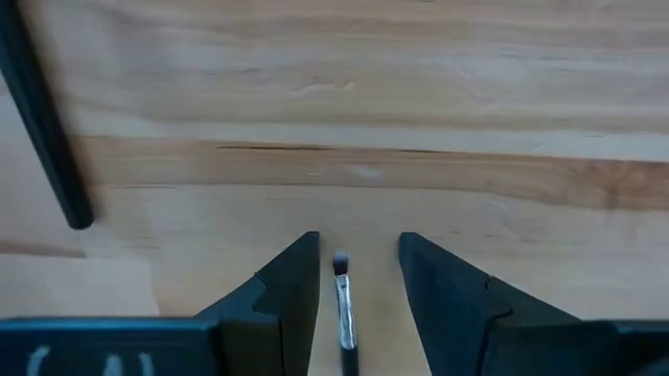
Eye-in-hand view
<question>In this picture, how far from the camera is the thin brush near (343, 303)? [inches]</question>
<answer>4.6 in</answer>
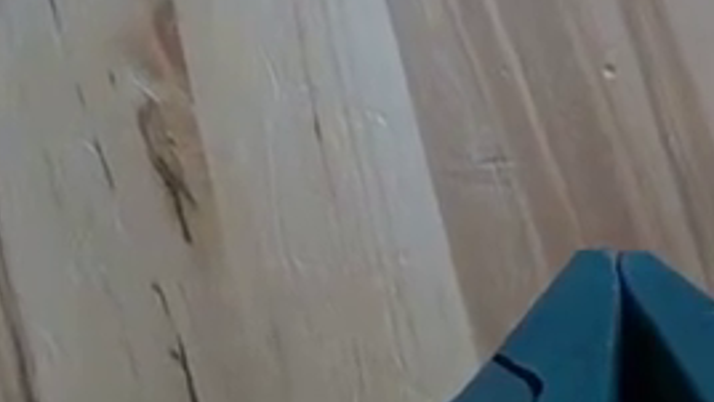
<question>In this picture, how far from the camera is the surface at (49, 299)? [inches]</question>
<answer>7.7 in</answer>
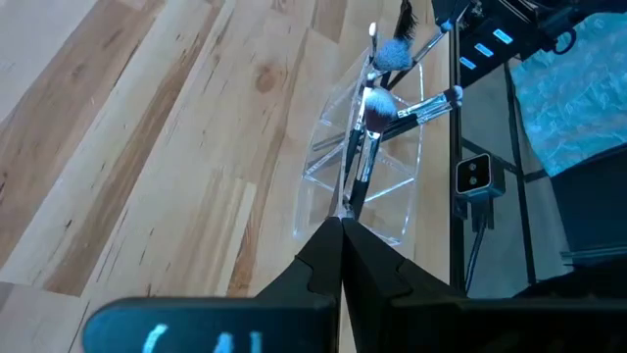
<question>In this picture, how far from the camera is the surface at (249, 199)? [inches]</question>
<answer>10.7 in</answer>
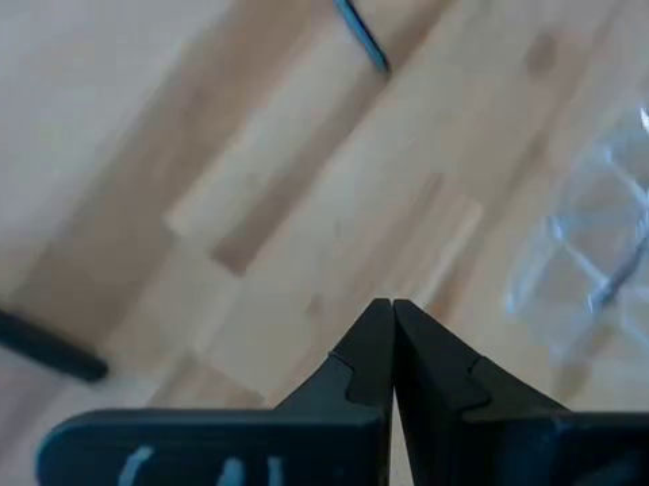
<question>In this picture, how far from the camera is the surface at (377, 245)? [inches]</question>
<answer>9.2 in</answer>
